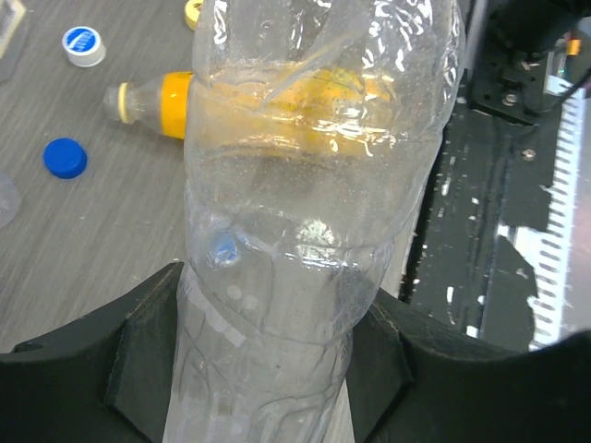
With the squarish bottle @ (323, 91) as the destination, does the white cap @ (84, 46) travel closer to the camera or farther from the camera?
Closer.
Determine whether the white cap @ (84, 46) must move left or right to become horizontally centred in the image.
Right.
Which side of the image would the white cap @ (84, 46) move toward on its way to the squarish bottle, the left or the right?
Right.
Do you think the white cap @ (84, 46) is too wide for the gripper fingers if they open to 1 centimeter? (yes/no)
Yes.
